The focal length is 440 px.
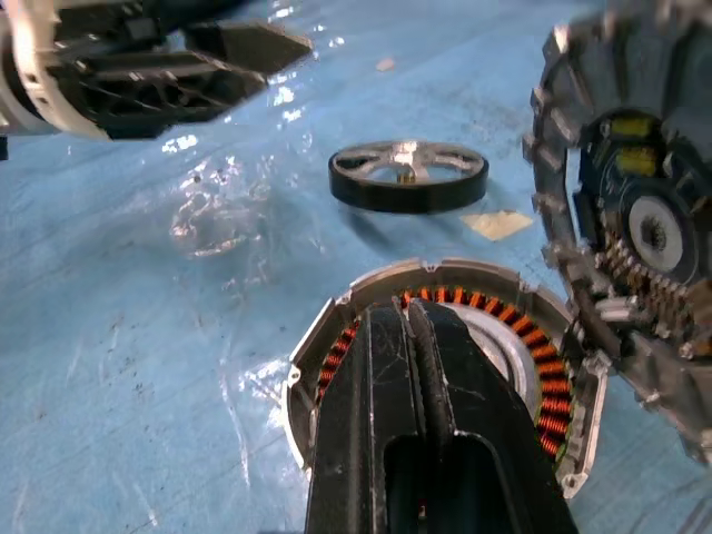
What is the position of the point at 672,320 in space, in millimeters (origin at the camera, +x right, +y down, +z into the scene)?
(69, 11, 93)

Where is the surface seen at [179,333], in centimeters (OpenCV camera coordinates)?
(-8.3, 3.1, 21.3)

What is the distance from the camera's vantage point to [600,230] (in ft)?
0.363

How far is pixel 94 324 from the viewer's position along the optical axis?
0.232 metres

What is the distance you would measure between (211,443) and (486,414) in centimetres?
13.7

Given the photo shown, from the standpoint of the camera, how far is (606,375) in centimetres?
11.8

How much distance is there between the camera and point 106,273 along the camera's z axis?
0.263 meters

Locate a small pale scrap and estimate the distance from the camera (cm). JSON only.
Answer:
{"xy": [495, 225], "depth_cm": 21.8}

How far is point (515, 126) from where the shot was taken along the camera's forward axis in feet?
0.912

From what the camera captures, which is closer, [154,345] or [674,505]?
[674,505]

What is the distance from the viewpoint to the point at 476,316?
0.481 feet

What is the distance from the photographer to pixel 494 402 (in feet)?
0.212

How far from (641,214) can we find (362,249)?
5.76 inches

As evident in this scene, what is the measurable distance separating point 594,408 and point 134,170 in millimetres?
364

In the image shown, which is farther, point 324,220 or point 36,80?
point 324,220

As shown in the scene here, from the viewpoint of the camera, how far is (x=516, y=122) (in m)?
0.281

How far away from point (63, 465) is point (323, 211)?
0.172 m

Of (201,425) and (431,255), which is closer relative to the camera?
(201,425)
